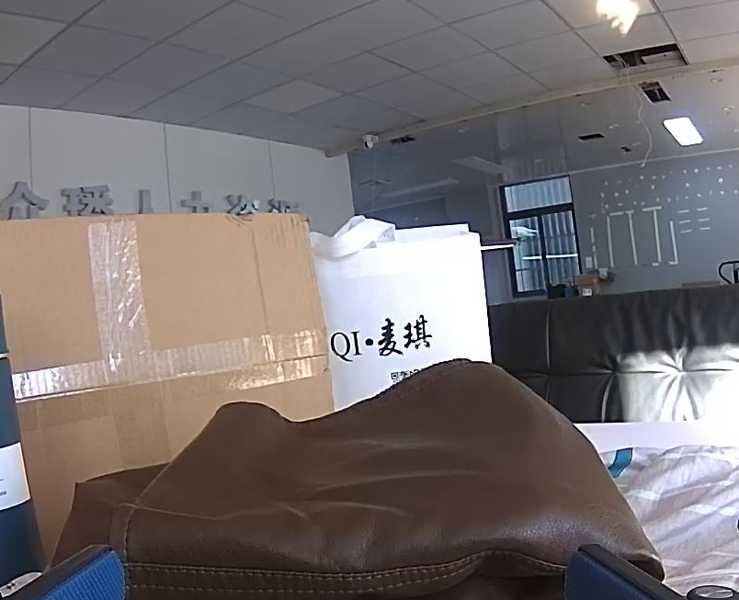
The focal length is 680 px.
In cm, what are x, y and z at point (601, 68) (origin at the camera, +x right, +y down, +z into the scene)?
(171.3, -175.0, 471.7)

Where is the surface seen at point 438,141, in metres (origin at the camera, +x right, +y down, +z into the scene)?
(0.637, -1.459, 6.204)

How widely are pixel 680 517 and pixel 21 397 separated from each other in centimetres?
45.8

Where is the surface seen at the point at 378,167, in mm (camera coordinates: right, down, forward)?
(87, -1257, 6456)

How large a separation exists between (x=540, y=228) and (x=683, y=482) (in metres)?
5.79

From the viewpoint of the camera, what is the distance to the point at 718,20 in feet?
12.43

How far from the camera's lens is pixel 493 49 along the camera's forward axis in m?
4.34

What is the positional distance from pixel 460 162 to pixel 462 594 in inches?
242.53

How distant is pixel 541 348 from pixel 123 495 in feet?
5.38

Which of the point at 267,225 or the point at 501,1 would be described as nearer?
the point at 267,225

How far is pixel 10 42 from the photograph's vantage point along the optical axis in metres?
3.15

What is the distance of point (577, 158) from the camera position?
582.7 cm

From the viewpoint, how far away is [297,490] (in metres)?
0.24

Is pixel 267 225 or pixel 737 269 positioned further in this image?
pixel 737 269

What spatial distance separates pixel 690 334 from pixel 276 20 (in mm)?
2924

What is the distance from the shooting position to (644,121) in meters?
5.47

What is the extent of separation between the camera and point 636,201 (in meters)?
5.72

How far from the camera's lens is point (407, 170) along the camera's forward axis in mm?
6338

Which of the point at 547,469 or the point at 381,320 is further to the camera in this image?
the point at 381,320

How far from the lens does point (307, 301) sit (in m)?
0.66

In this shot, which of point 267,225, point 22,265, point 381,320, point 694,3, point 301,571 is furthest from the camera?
point 694,3

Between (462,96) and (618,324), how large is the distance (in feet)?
12.88

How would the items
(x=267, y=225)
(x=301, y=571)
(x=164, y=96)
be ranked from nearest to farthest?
(x=301, y=571) < (x=267, y=225) < (x=164, y=96)
